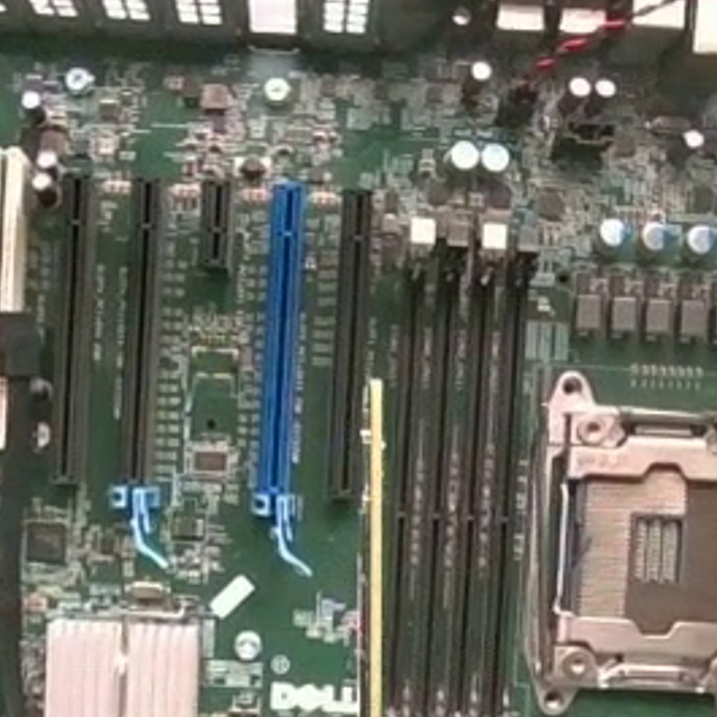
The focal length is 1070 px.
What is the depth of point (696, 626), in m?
0.319
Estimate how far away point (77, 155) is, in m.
0.314
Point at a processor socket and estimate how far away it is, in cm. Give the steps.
Pixel: (656, 504)
Opposite edges: (649, 690), (661, 411)
Span in pixels = sqrt((661 - 649)^2 + (690 - 411)^2) = 279 px
True span: about 8.3 cm
Distance = focal length * true span / span in pixels = 1070 * 8.3 / 279 = 31.8 cm
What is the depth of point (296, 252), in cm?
30.9
